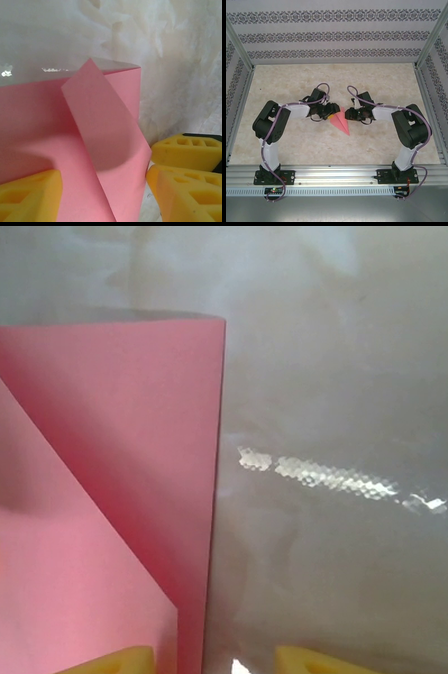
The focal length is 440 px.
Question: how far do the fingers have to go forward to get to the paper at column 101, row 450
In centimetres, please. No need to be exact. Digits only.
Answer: 4

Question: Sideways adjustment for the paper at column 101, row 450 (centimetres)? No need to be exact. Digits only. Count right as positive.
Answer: -3

